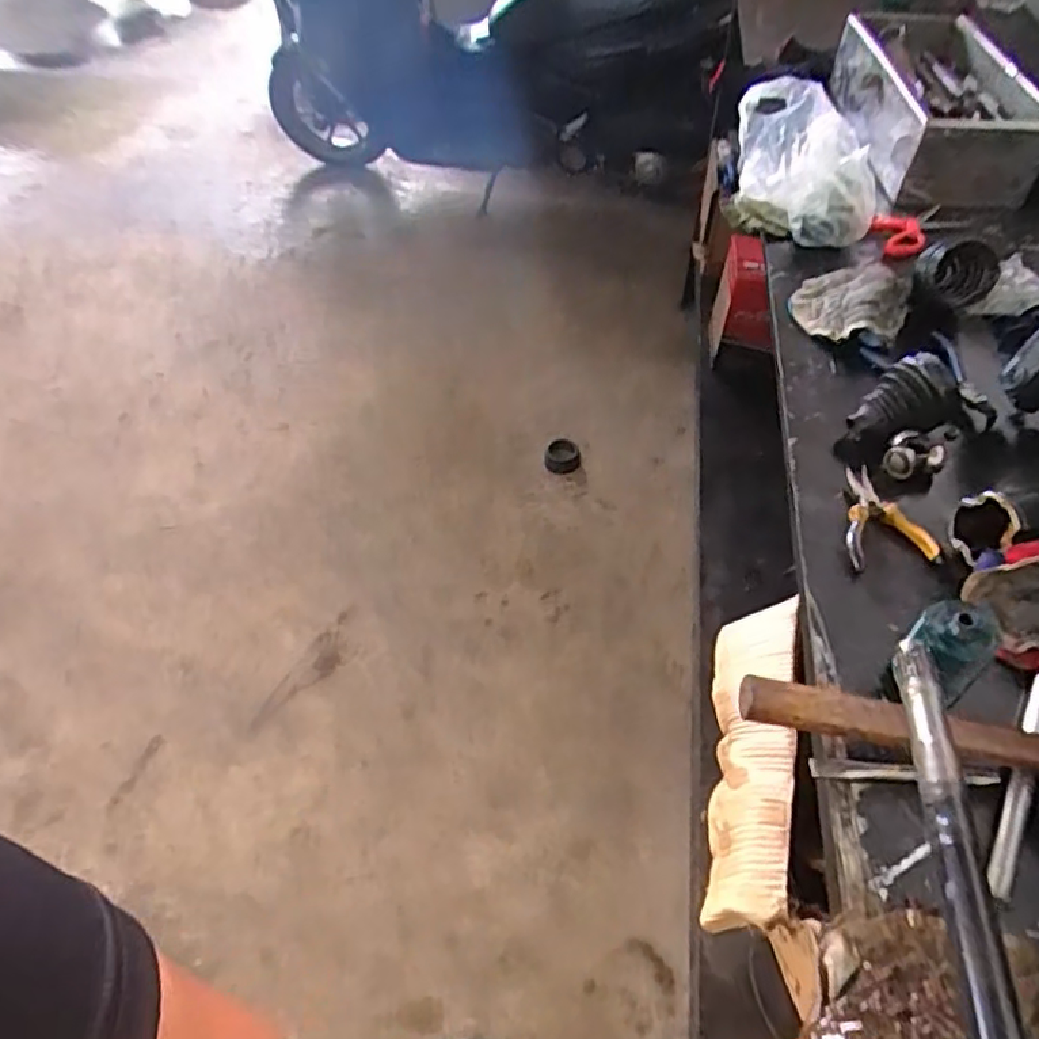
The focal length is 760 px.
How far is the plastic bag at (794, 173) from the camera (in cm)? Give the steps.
Opposite edges: (804, 79), (804, 247)
True span ≈ 26.2 cm
Apparent span = 247 - 79 = 168 px
Distance from the camera = focal length × true span / apparent span = 760 × 26.2 / 168 = 118.5 cm
